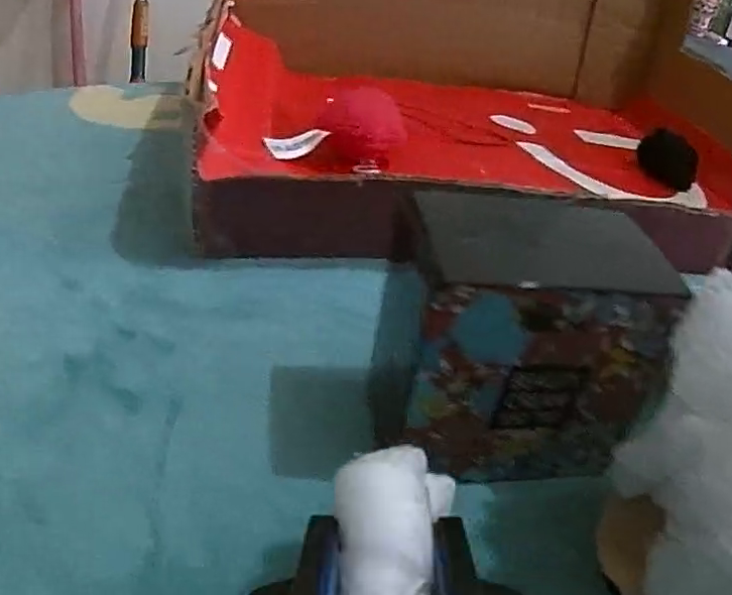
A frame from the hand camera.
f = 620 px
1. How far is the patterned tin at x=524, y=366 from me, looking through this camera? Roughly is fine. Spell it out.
five inches
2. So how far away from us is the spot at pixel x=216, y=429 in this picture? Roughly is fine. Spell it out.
seven inches
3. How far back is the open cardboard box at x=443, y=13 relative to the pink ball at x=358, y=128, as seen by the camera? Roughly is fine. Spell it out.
five inches
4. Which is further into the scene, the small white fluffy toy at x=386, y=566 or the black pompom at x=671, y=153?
the black pompom
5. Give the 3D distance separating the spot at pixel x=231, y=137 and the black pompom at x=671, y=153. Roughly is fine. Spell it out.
eleven inches
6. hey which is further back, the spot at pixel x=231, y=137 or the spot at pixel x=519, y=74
the spot at pixel x=519, y=74
